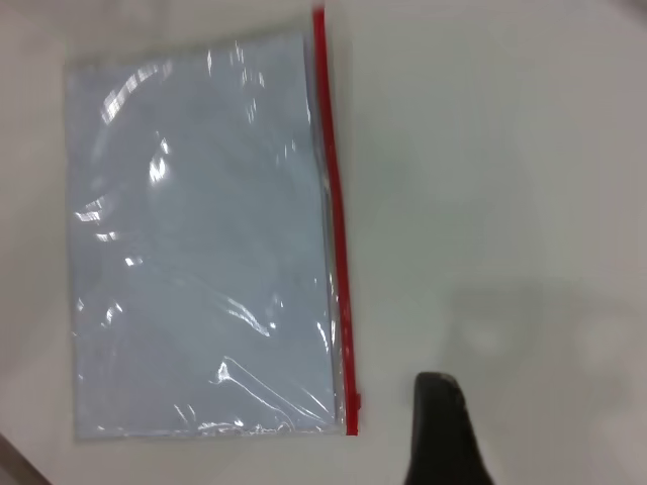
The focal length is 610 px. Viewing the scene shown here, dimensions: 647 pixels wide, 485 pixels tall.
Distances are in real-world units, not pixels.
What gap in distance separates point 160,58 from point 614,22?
370 mm

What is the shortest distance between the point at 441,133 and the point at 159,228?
0.248m

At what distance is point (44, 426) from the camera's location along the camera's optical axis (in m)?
0.527

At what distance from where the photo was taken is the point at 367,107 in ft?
1.656

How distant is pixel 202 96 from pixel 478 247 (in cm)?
26.2

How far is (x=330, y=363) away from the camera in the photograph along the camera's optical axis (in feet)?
1.628

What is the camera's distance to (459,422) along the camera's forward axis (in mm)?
104

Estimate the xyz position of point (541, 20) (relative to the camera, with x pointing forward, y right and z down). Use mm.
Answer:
(488, 175, -179)

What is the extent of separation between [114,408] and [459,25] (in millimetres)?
423

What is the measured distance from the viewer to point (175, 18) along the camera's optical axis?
0.536 meters

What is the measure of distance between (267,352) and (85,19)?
0.335 m

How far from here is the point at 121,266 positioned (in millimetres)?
529

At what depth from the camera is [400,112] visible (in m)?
0.500

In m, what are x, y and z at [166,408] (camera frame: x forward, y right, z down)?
(0.512, -0.126, 0.134)

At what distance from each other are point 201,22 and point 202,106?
73 millimetres

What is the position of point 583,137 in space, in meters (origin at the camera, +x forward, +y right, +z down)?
(0.478, 0.205, -0.085)

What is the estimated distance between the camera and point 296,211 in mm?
509

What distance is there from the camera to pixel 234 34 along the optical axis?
1.726 ft
